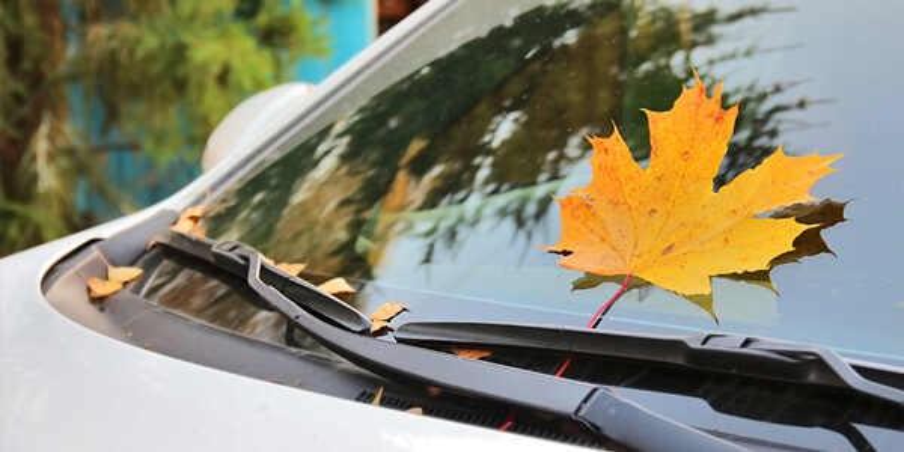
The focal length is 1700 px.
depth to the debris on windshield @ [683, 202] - 81.6 cm
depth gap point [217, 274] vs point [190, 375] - 12.4 cm
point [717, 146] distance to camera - 83.9 cm
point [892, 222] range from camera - 80.4 cm
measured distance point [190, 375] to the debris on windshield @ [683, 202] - 25.1 cm
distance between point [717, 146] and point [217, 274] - 28.7 cm
